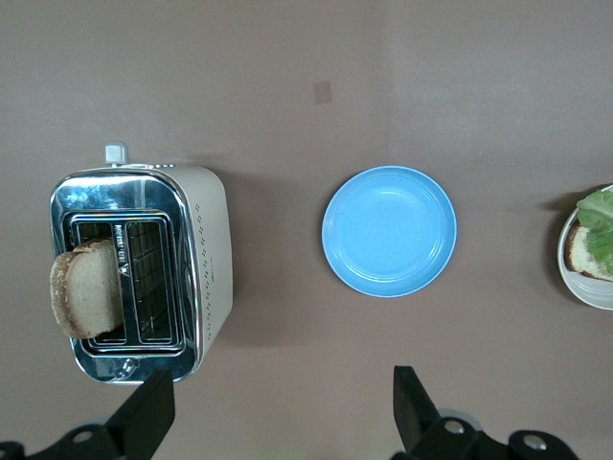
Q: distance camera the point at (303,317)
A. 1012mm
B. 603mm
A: B
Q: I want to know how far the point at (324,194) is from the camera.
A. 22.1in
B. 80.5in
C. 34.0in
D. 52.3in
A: A
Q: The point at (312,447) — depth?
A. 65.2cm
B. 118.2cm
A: A
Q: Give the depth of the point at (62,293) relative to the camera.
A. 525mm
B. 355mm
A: B
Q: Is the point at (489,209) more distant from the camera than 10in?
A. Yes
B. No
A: A
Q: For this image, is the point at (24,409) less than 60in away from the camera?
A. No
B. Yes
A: B
